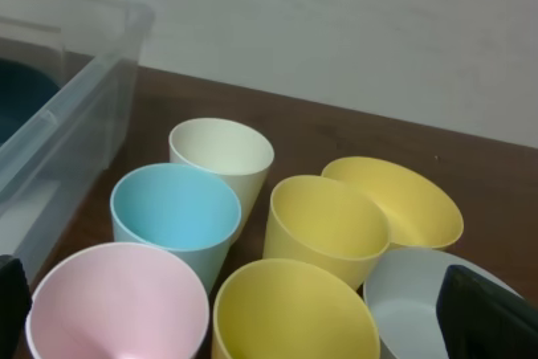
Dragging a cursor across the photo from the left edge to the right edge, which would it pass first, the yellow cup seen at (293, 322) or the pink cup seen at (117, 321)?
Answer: the pink cup
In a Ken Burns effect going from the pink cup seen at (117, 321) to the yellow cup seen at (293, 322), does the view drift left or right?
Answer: right
